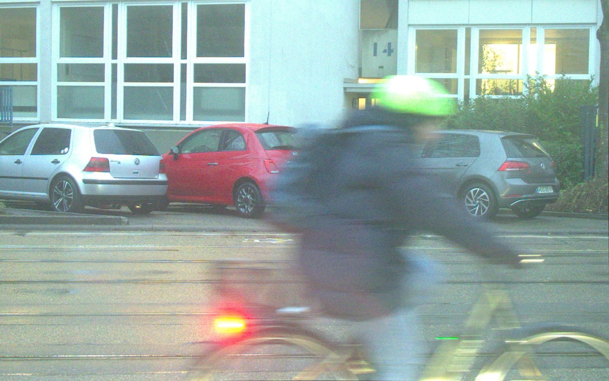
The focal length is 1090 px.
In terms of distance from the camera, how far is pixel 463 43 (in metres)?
35.7

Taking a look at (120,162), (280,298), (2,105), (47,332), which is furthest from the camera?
(2,105)

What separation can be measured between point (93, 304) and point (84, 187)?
26.4ft

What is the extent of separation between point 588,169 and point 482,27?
796cm

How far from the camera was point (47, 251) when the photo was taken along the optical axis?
1209 centimetres

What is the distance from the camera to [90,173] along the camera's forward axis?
53.0 ft

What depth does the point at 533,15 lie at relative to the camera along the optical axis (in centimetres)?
2951

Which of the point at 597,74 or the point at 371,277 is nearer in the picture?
the point at 371,277

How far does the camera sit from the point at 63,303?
864cm

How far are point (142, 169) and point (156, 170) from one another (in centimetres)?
27

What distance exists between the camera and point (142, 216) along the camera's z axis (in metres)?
16.8

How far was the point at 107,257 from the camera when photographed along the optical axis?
38.0ft

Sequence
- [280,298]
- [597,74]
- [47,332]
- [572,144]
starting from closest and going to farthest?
[280,298] < [47,332] < [572,144] < [597,74]

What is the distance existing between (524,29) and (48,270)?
21702 millimetres

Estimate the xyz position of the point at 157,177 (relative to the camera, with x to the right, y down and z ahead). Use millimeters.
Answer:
(-2220, -136, 16593)

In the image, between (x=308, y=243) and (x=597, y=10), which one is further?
(x=597, y=10)

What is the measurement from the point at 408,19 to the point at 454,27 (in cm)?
538

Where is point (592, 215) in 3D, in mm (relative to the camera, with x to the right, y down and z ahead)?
(4932, 478, 18443)

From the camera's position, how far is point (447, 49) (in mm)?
33644

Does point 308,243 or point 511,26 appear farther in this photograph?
point 511,26

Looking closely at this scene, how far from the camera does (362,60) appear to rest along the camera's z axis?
3146 cm

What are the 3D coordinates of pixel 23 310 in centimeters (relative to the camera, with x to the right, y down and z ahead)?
(-210, 92, 818)

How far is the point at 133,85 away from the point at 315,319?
22.6m
